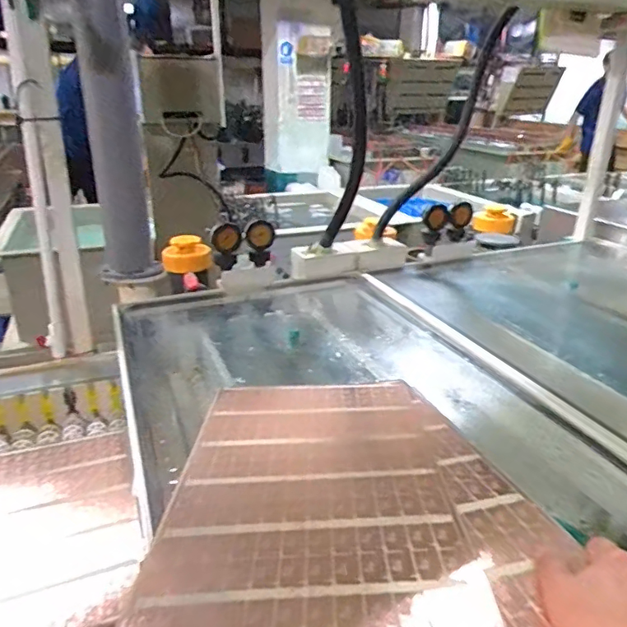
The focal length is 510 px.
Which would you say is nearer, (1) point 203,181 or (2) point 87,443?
(2) point 87,443

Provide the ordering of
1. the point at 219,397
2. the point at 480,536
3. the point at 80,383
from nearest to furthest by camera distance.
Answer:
the point at 480,536, the point at 219,397, the point at 80,383

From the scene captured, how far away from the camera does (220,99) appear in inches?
82.63

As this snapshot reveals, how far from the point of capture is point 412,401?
774 mm

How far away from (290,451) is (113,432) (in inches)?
20.26

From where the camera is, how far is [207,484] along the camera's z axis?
0.58 metres

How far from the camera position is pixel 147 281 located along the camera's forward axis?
1244mm

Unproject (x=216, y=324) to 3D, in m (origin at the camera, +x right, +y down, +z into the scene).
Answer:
(-0.226, 0.026, 1.189)

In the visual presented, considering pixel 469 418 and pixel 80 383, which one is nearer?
pixel 469 418

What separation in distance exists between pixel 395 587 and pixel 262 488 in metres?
0.20

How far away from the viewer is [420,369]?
0.93 metres

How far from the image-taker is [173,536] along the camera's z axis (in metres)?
0.51

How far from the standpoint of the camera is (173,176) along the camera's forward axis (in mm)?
2242

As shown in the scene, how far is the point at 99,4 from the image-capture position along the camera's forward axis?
105.8 centimetres

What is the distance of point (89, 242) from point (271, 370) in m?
1.30

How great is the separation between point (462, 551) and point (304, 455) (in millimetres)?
241

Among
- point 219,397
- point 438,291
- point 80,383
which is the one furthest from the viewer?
point 438,291

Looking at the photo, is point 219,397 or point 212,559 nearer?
point 212,559

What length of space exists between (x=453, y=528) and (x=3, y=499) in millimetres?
745

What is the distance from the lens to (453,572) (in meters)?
0.44

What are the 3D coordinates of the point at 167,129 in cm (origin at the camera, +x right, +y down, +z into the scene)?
(-56.9, -71.7, 198.2)

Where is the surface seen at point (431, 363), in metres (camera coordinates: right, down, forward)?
(0.219, 0.092, 0.945)

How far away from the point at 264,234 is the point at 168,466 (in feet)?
2.43
